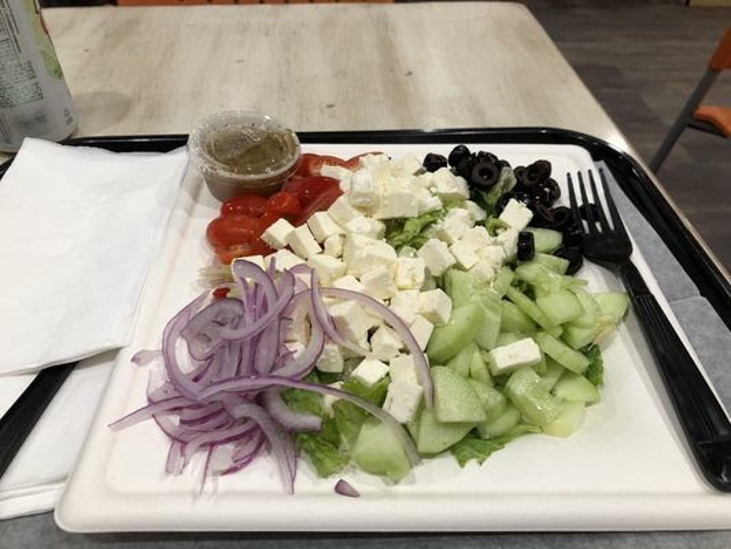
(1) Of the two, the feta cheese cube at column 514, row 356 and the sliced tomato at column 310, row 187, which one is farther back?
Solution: Of the feta cheese cube at column 514, row 356 and the sliced tomato at column 310, row 187, the camera is farther from the sliced tomato.
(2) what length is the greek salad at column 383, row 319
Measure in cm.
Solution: Judging from the image, the greek salad at column 383, row 319 is about 20.8 centimetres long.
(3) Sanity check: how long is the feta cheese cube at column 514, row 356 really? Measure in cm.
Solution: Taking its longest dimension, the feta cheese cube at column 514, row 356 measures about 2.0 centimetres.
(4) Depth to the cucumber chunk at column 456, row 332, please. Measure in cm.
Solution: The estimated depth of the cucumber chunk at column 456, row 332 from the camera is 34.1 centimetres.
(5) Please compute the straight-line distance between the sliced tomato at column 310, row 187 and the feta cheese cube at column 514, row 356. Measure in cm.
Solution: The estimated distance from the feta cheese cube at column 514, row 356 to the sliced tomato at column 310, row 187 is 13.1 centimetres.
